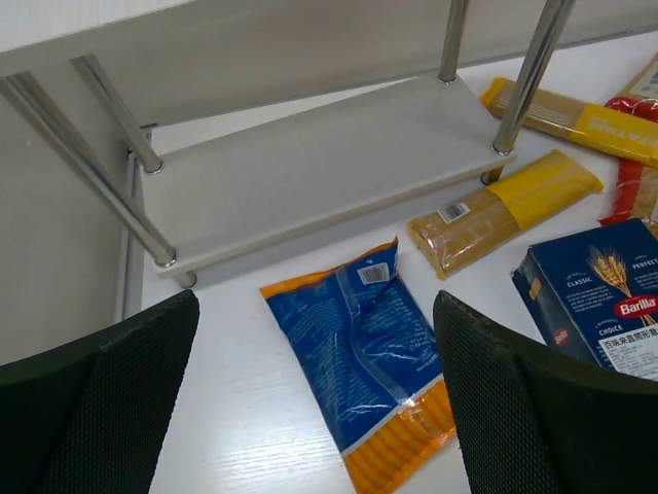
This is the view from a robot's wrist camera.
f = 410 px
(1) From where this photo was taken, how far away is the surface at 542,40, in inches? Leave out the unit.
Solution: 16.0
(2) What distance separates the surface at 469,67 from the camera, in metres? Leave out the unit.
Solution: 0.744
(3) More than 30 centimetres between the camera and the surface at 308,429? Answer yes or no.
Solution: yes
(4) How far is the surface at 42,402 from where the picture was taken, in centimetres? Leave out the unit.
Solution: 6.8
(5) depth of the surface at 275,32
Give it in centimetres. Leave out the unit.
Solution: 64.3
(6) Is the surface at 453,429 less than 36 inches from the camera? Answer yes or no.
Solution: yes
